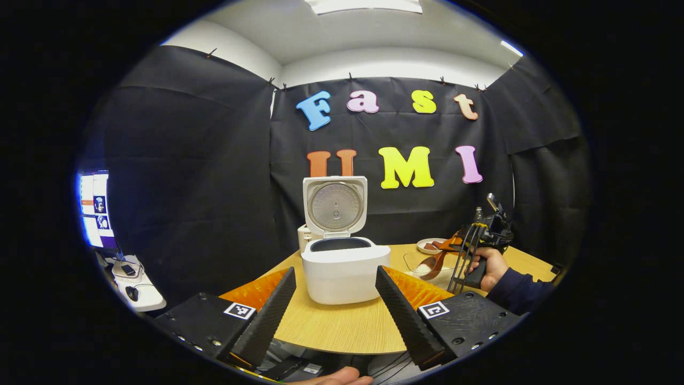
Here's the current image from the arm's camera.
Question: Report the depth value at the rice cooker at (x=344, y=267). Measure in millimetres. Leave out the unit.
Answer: 340

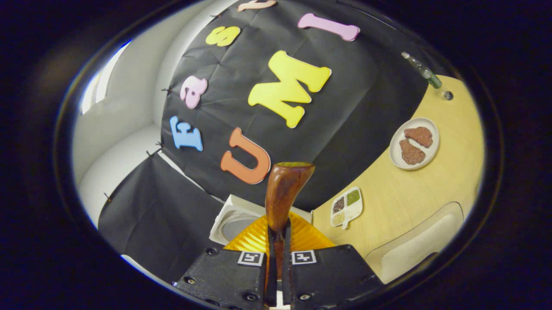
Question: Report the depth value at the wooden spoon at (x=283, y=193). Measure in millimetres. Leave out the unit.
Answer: 97

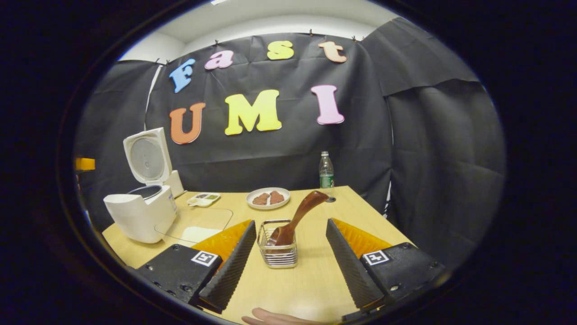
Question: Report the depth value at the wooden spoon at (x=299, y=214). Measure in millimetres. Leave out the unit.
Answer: 266

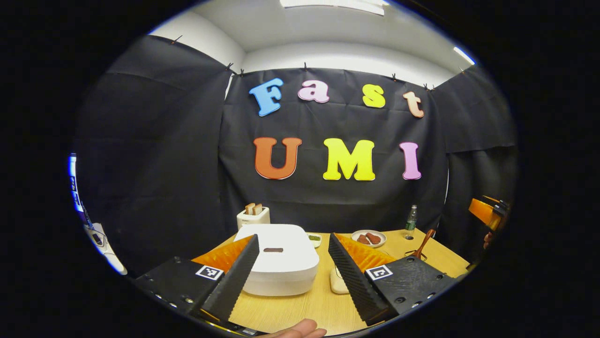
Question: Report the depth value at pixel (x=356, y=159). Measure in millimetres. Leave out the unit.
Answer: 871

